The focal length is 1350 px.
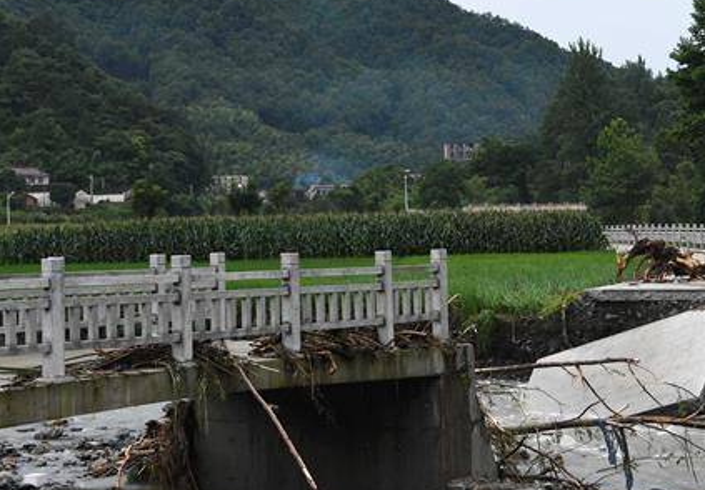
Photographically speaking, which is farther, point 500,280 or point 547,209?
point 547,209

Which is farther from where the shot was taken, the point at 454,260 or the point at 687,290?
the point at 454,260

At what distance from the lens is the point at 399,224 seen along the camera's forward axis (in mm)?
58154

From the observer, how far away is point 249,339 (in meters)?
15.4

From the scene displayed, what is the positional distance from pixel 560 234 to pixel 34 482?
4121 centimetres

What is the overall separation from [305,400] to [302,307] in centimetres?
227

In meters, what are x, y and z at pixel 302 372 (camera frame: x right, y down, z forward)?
(-0.57, 1.46, 15.48)

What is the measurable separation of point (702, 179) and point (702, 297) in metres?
45.2

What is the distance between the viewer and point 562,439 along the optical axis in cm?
2277

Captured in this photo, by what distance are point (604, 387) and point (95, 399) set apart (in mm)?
12591

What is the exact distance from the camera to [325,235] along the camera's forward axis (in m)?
57.8

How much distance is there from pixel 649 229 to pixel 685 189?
765 inches

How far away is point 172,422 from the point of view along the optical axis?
1868 centimetres

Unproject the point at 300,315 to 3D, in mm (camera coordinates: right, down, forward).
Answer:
(-596, 828, 15839)

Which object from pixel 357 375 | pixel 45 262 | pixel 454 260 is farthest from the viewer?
pixel 454 260

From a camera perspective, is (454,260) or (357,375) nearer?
(357,375)

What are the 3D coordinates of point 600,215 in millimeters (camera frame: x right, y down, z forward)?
(14172, -1671, 76476)

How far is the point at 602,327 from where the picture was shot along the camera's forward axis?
2869 cm

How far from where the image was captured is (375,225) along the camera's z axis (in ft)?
191

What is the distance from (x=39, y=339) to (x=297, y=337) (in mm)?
2830

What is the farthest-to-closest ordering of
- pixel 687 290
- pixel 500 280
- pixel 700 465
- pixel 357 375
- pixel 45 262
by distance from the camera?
1. pixel 500 280
2. pixel 687 290
3. pixel 700 465
4. pixel 357 375
5. pixel 45 262

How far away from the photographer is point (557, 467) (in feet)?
56.8

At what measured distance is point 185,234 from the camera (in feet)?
187
